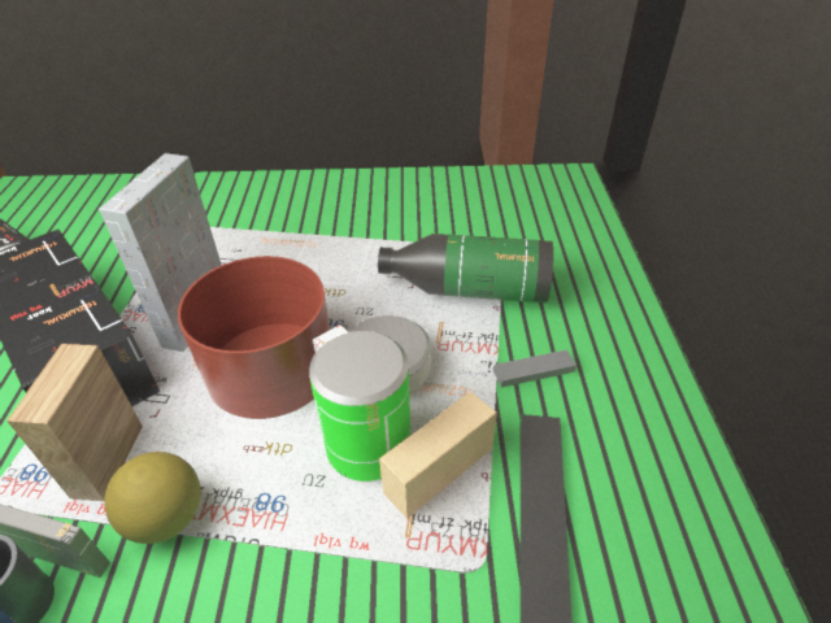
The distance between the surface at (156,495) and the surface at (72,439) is 8 cm.
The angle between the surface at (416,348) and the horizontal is 0°.
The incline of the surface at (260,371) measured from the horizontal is 89°.
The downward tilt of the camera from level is 43°.
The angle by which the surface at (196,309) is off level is 89°.
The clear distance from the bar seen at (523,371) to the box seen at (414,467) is 6 cm.
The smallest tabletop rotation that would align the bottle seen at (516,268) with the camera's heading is 82°.
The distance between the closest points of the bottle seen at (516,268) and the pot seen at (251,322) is 9 cm.
